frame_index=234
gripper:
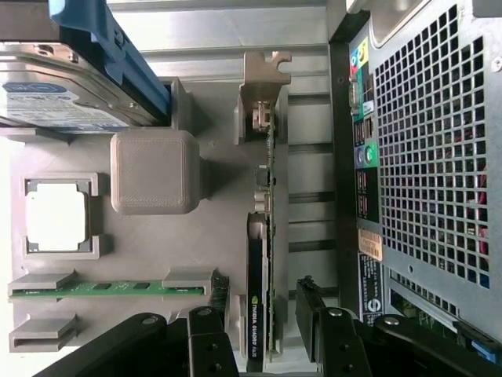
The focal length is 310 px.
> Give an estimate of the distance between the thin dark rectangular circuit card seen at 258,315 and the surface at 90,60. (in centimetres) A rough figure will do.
15
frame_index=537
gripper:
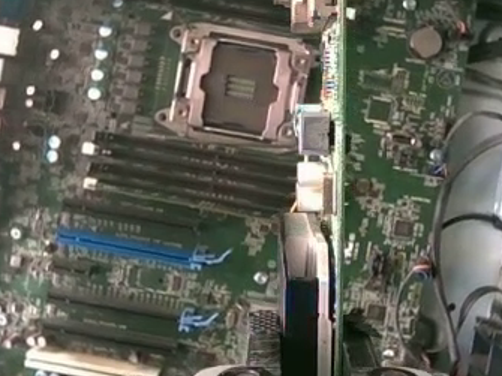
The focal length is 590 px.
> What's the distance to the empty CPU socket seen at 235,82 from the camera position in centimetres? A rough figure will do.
38
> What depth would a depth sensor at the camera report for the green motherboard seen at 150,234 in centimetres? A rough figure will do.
39
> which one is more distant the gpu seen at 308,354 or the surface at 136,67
surface at 136,67
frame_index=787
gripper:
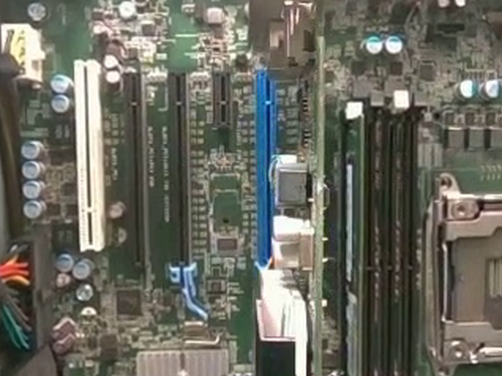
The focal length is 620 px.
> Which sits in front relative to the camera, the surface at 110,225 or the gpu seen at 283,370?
gpu seen at 283,370
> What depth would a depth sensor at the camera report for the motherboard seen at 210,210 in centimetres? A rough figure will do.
30
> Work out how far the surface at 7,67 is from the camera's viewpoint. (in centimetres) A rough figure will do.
24
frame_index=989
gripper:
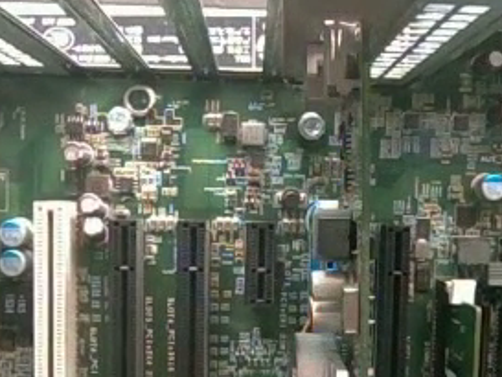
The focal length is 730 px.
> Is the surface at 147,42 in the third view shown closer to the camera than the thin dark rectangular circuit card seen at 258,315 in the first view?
No
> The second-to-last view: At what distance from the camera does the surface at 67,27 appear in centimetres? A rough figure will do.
29
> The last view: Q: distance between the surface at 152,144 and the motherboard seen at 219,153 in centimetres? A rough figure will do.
2
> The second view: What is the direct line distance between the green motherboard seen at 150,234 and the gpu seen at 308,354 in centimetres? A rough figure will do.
28
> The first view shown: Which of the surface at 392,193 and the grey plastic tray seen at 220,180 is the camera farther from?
grey plastic tray seen at 220,180
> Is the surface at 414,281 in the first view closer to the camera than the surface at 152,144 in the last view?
Yes
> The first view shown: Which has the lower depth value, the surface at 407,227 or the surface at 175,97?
surface at 407,227
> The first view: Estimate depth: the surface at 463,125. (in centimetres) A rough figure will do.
12
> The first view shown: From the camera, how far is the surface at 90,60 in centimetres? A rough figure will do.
11
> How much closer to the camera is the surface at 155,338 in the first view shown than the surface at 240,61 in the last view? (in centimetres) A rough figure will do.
12
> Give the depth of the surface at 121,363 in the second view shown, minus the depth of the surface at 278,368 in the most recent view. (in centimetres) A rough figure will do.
18
